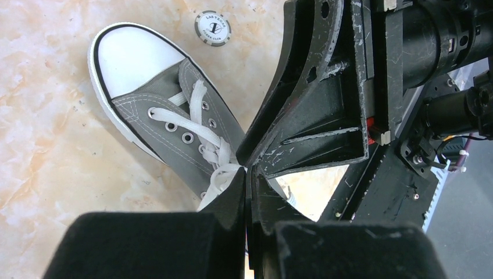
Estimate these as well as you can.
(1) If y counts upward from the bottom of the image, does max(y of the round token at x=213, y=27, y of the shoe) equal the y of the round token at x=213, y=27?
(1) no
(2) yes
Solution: (2) yes
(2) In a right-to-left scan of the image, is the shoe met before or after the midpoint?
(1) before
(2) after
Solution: (2) after
